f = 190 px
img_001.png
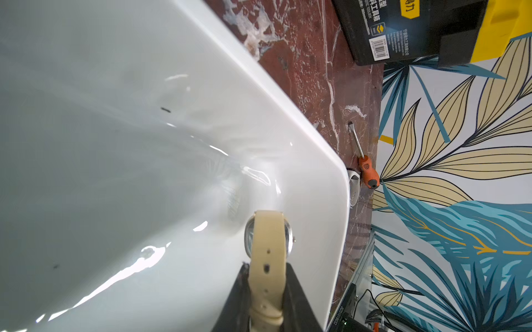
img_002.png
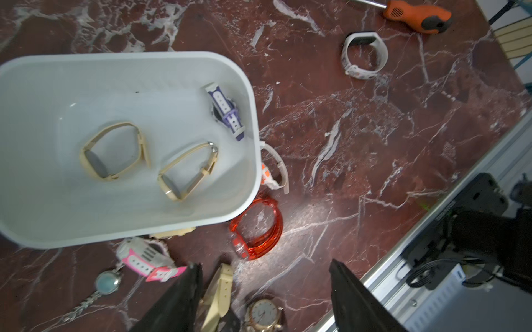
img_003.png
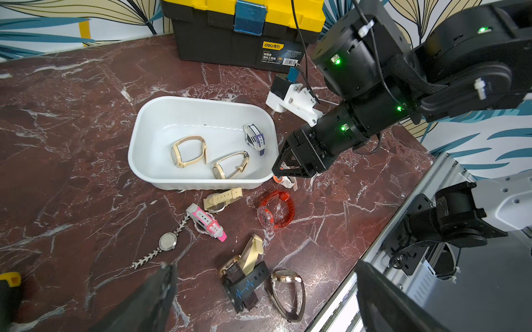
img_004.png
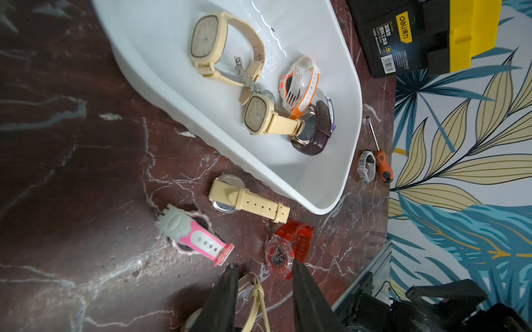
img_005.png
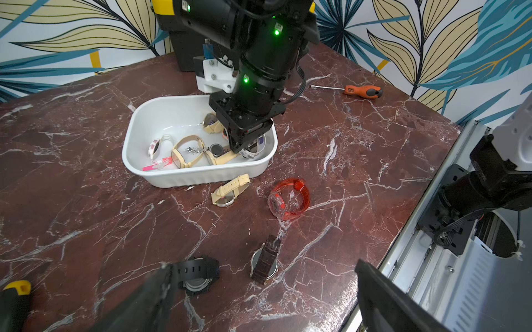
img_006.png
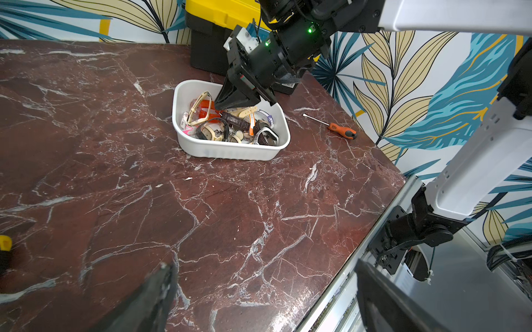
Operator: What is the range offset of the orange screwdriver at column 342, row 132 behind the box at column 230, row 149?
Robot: 239 millimetres
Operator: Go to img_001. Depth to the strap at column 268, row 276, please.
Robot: 75 millimetres
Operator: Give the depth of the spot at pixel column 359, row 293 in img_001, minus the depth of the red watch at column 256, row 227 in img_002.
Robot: 271 millimetres
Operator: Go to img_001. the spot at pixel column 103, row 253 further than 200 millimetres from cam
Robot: nope
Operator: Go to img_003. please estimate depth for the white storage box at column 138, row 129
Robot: 316 millimetres
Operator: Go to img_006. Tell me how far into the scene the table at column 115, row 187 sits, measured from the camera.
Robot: 303 millimetres
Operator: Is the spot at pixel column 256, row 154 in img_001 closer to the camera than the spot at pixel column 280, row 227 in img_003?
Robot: yep
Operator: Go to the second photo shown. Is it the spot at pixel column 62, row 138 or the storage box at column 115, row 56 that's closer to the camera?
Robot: the storage box at column 115, row 56
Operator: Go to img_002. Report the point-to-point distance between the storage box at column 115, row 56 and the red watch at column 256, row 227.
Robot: 239 millimetres
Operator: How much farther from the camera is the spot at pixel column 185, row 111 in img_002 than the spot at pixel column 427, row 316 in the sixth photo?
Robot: 181 millimetres
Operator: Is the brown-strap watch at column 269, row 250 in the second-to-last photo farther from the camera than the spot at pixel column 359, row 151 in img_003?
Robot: nope
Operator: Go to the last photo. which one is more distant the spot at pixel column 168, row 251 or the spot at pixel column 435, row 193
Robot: the spot at pixel column 435, row 193
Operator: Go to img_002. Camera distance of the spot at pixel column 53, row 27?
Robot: 226 millimetres
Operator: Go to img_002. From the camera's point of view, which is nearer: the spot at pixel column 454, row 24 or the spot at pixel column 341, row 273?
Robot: the spot at pixel column 341, row 273
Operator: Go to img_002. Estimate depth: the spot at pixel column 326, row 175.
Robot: 277 millimetres
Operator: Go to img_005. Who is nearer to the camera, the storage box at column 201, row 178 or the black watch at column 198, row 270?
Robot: the black watch
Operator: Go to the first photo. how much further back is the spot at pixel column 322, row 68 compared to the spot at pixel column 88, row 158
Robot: 148 millimetres
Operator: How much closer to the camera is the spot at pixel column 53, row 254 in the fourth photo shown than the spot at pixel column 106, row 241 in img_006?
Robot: 155 millimetres
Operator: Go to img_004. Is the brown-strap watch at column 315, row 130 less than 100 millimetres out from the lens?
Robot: nope
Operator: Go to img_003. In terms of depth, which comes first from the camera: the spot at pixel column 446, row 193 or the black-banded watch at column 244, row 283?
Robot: the black-banded watch at column 244, row 283
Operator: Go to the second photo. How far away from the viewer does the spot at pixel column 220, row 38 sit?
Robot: 256 millimetres
